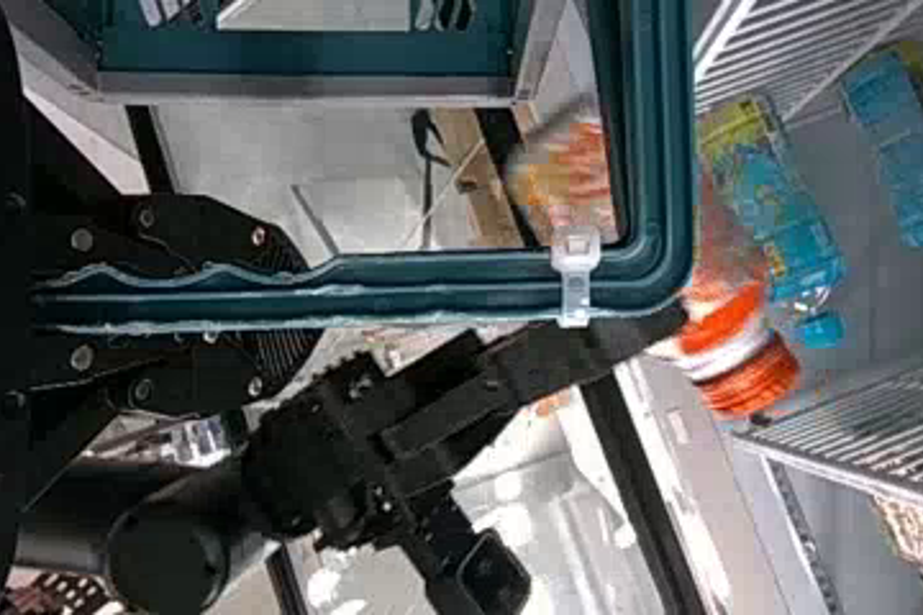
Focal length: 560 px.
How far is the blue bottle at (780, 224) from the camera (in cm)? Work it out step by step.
Actual size ~ 20.1 cm
Edge pixels: (726, 107), (836, 344)
Size in pixels = sqrt((836 - 726)**2 + (344 - 107)**2) = 261 px
Distance = focal length * actual size / size in pixels = 560 * 20.1 / 261 = 43.1 cm
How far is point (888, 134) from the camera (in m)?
0.442
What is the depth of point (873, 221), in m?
0.585
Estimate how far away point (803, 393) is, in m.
0.563
